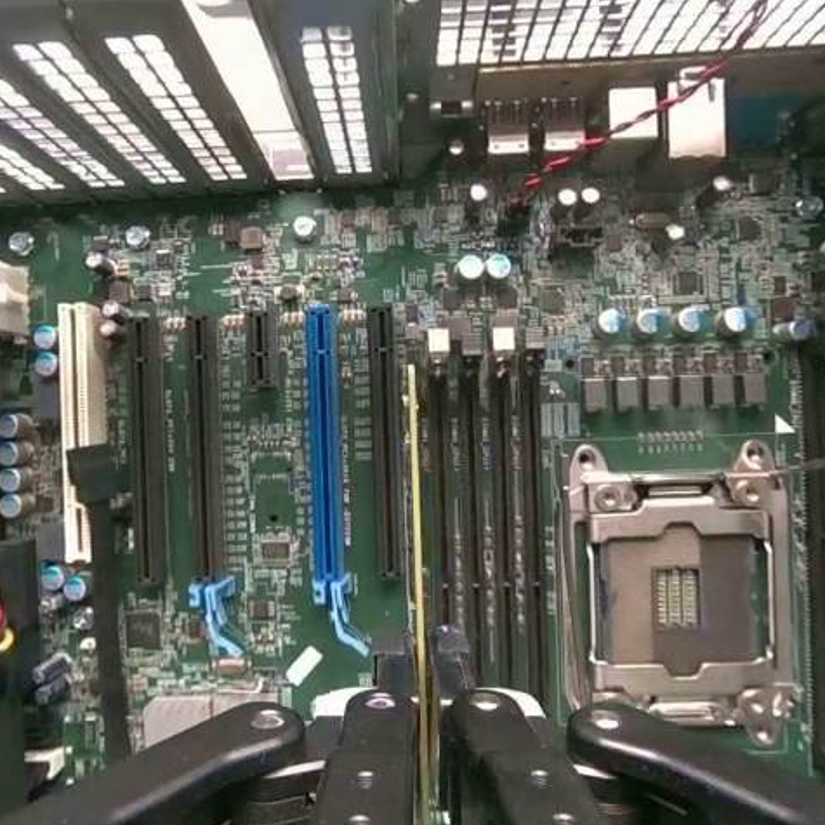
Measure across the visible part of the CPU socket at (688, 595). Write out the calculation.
Physical size ≈ 7.6 cm
Edges: (561, 599), (790, 592)
Size in pixels = √((790 − 561)² + (599 − 592)²) = 229 px
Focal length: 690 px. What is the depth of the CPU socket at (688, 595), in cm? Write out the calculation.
Distance = focal length × physical size ÷ size in pixels = 690 × 7.6 ÷ 229 = 22.9 cm
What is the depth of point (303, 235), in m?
0.23
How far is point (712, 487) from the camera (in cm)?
22.7
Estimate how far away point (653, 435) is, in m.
0.23
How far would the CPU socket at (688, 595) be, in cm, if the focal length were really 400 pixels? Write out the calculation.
Distance = focal length × physical size ÷ size in pixels = 400 × 7.6 ÷ 229 = 13.3 cm
